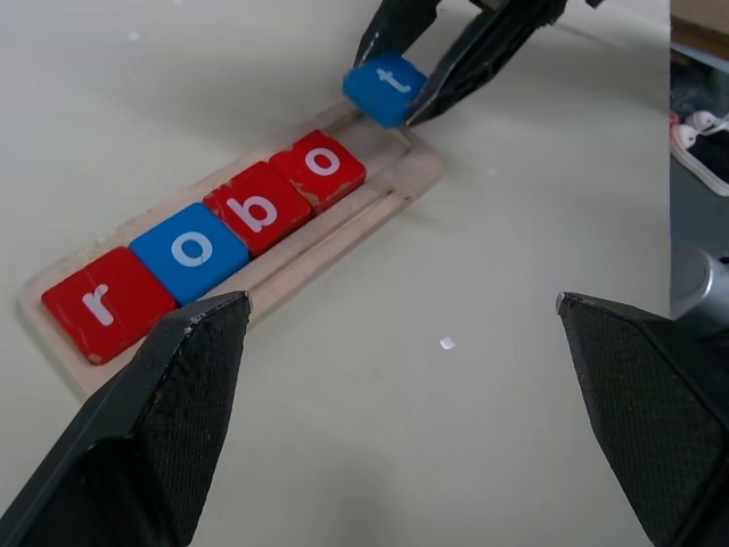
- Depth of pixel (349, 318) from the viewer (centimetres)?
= 17.1
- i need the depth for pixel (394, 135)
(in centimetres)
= 21.5
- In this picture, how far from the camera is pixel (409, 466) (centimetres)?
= 14.9
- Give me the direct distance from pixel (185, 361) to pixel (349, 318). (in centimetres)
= 10.4
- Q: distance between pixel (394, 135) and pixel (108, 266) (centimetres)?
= 13.6
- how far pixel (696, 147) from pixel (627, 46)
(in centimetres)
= 127.3
